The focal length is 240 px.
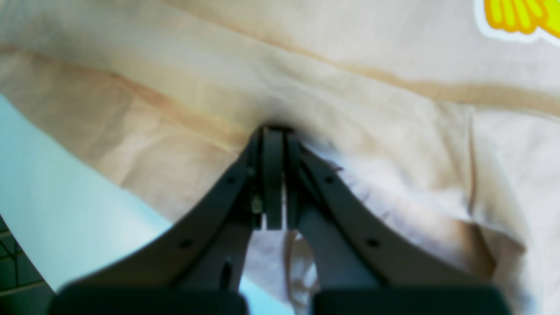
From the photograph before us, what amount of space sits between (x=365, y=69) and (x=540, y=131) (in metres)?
0.082

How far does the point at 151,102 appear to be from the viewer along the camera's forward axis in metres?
0.150

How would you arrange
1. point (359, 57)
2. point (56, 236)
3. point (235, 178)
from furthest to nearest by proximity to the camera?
point (56, 236), point (359, 57), point (235, 178)

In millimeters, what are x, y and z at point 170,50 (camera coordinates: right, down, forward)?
(-64, -62, 139)

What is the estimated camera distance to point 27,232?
0.203m

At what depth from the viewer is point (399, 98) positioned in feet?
0.368

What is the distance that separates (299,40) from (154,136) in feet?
0.332

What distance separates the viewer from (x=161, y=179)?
0.486ft

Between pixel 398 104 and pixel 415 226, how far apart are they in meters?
0.060

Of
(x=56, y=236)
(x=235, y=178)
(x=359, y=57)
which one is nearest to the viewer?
(x=235, y=178)

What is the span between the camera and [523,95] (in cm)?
10.7

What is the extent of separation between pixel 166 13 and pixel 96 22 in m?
0.045

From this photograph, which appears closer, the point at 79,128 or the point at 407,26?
the point at 407,26

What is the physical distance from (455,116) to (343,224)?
0.086 metres

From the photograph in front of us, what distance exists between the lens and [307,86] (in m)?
0.119

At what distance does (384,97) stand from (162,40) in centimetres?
13.0

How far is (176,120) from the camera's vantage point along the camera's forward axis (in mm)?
147

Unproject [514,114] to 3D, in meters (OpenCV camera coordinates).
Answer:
(0.106, -0.020, 0.107)

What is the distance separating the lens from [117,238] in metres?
0.176

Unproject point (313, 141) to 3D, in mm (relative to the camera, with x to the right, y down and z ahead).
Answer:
(16, -8, 118)

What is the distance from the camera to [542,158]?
0.105 metres

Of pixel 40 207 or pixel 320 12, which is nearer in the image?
pixel 320 12

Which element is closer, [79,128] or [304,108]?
[304,108]
